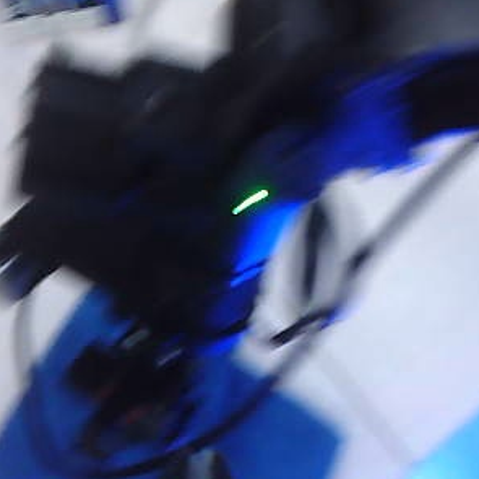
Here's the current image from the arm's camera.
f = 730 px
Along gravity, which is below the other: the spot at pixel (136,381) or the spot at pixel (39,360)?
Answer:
The spot at pixel (39,360).
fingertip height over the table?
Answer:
Around 37.0 cm.
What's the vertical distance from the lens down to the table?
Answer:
Around 47.0 cm.
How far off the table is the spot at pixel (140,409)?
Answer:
Around 14.1 cm.
